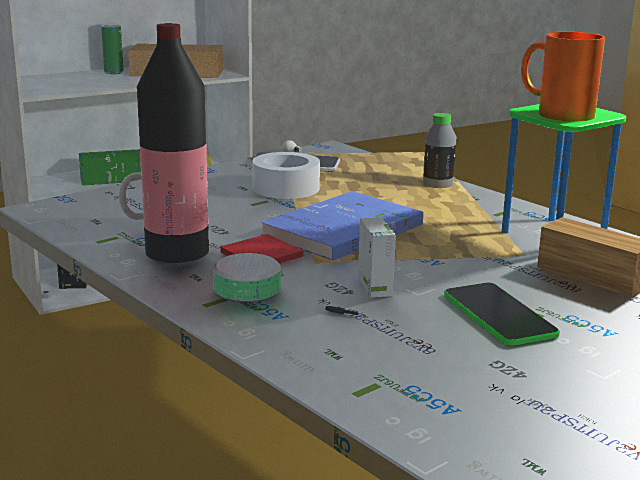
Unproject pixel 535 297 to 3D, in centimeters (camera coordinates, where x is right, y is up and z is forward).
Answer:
(27.2, -7.3, 118.4)

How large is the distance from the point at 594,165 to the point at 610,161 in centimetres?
270.5

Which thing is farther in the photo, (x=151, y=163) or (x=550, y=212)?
(x=550, y=212)

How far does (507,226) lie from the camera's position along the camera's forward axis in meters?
1.396

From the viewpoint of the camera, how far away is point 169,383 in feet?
7.121

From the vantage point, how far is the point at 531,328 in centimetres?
108.2

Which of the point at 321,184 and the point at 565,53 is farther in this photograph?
the point at 321,184

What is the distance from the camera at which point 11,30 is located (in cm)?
224.0

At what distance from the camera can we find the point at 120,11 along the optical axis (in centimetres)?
264.6

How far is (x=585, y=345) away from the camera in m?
1.062

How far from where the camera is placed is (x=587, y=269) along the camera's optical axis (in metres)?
1.225

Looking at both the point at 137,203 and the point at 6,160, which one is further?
the point at 6,160

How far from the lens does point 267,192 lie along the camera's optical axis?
1540 millimetres

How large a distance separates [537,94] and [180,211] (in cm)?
52.9

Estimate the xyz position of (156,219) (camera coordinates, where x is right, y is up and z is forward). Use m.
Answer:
(-0.218, 0.027, 1.254)

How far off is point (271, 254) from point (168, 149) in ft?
0.656

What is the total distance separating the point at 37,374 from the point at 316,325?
1.300 m
